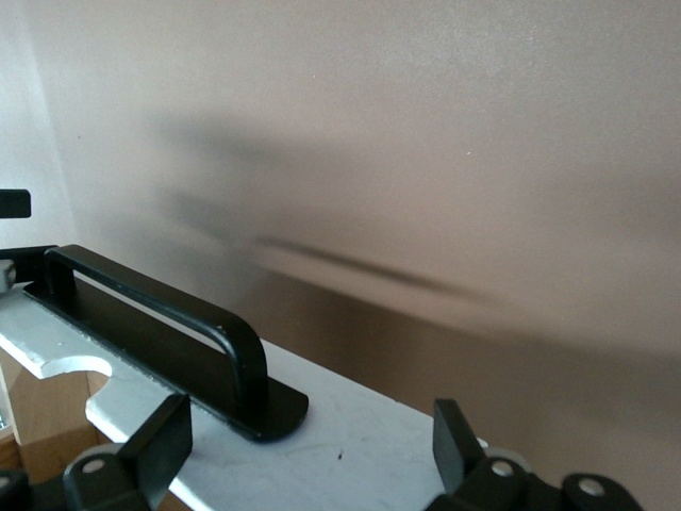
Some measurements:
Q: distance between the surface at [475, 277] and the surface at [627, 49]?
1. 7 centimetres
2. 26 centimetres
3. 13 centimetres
3
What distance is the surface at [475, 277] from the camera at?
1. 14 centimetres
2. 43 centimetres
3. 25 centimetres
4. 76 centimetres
3
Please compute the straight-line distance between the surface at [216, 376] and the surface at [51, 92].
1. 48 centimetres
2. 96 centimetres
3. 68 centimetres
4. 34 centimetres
1
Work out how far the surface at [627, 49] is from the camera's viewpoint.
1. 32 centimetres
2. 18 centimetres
2
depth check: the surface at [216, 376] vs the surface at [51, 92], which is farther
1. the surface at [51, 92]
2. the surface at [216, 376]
1
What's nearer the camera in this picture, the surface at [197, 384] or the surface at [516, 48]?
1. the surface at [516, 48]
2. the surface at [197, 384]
2
